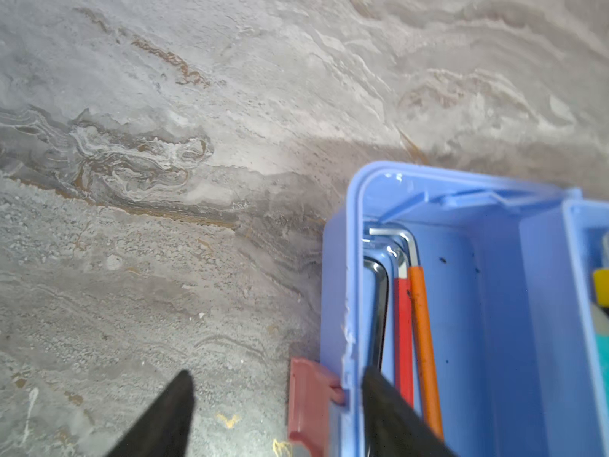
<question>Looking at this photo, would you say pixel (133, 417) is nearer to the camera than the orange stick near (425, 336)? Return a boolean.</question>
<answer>true</answer>
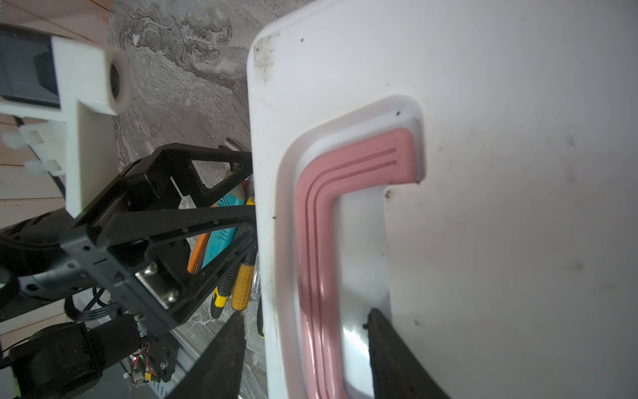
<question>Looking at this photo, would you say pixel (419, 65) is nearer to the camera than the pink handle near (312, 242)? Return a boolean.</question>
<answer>true</answer>
